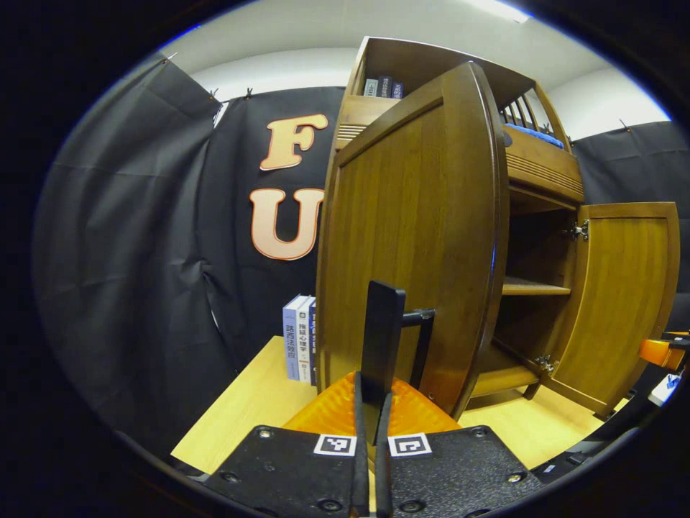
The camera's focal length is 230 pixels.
Quick one: depth of the surface at (264, 101) in cm? ~83.6 centimetres.
Find the distance between the surface at (275, 98) and the camera. [cm] ~83.1 centimetres.
i need the depth for the surface at (269, 103)
[cm] ~83.5 centimetres.
Report the point-to-point distance between the surface at (269, 103) and the surface at (324, 144). [cm] ~44.0 centimetres.
Range to the surface at (272, 106) in cm? ~83.6 centimetres.
How far is the surface at (227, 159) from me, looking through this camera in cm? ~86.8 centimetres.
What's the distance from my viewpoint to the surface at (240, 107) in cm? ~84.3 centimetres.
